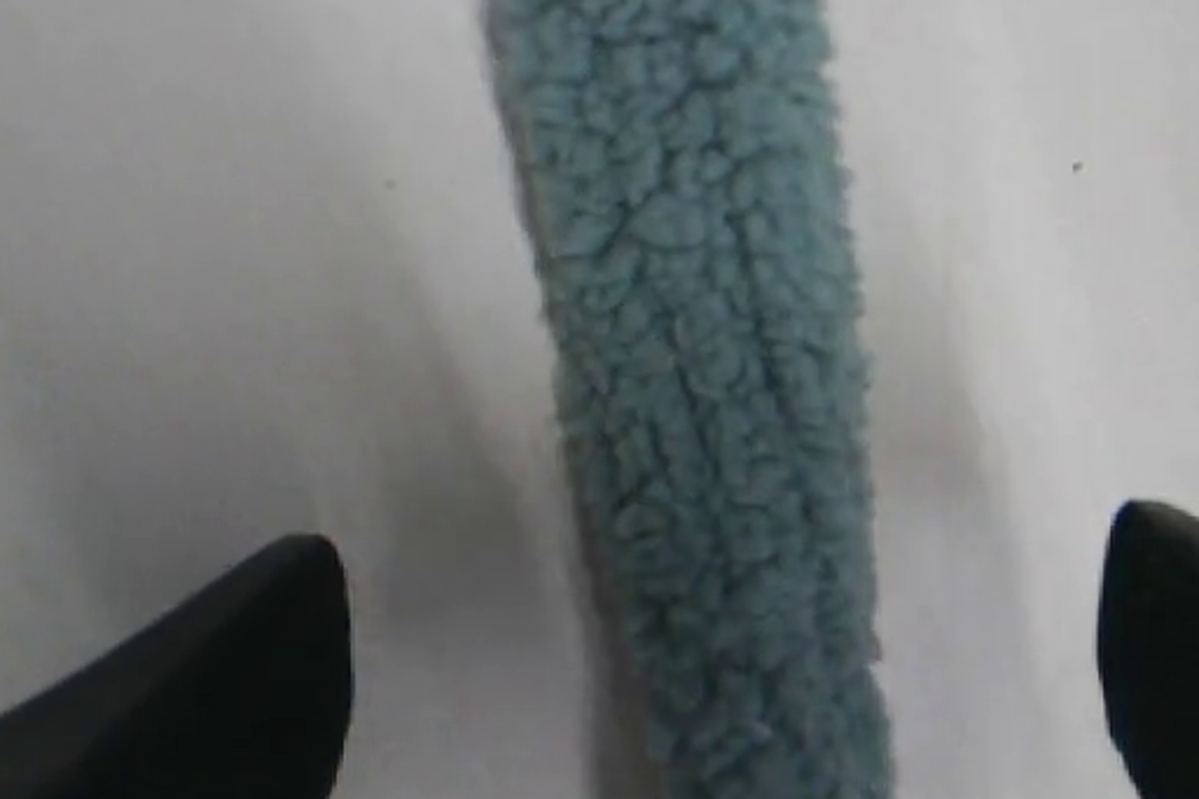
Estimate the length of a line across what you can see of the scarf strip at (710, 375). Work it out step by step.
True span: about 3.4 cm
Opposite edges: (556, 400), (861, 351)
Span in the image = sqrt((861 - 556)^2 + (400 - 351)^2) = 309 px
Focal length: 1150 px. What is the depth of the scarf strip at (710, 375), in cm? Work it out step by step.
Depth = focal length * true span / span in the image = 1150 * 3.4 / 309 = 12.7 cm
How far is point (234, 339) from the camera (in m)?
0.122
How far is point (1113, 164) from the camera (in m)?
0.145
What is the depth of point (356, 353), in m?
0.125
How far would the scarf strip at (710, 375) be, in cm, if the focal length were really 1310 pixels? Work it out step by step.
Depth = focal length * true span / span in the image = 1310 * 3.4 / 309 = 14.4 cm
